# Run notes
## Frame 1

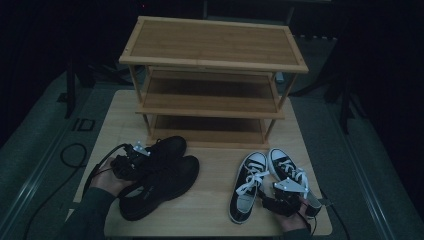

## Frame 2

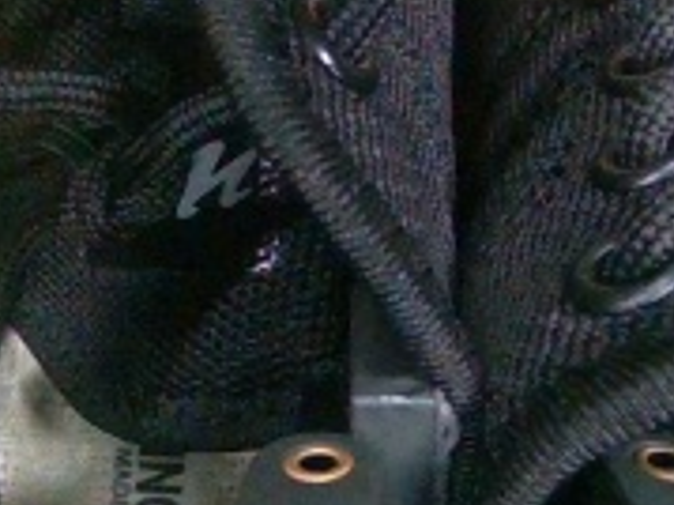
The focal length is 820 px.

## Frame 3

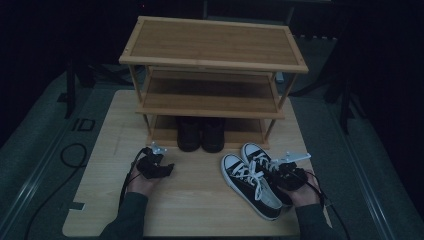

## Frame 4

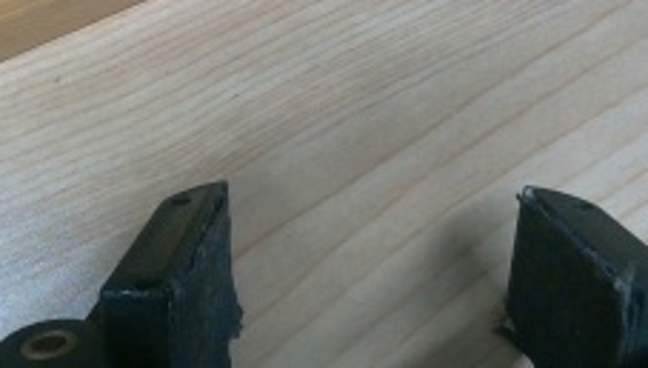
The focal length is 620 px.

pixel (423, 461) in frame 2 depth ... 8 centimeters
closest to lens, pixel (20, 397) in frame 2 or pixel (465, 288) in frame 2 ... pixel (465, 288) in frame 2
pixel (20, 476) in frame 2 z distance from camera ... 13 centimeters
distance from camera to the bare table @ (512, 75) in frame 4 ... 13 centimeters
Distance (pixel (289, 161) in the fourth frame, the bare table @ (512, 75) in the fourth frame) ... 5 centimeters
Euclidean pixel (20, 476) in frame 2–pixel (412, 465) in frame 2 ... 8 centimeters
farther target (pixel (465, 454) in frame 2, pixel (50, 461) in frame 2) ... pixel (50, 461) in frame 2
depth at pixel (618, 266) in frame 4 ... 7 centimeters
